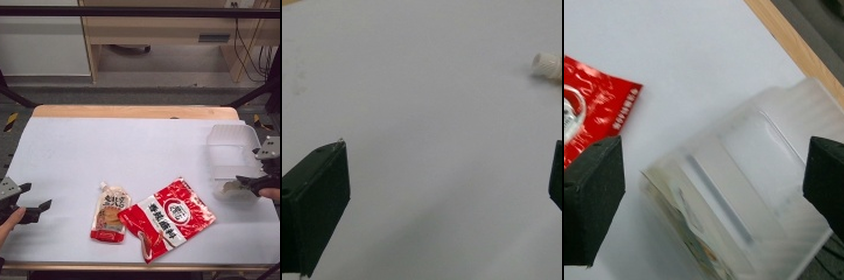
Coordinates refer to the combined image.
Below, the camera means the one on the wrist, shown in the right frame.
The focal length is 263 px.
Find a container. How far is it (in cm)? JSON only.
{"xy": [762, 171], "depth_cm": 33.8}
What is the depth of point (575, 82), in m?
0.299
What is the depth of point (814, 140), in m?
0.092
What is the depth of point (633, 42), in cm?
34.7
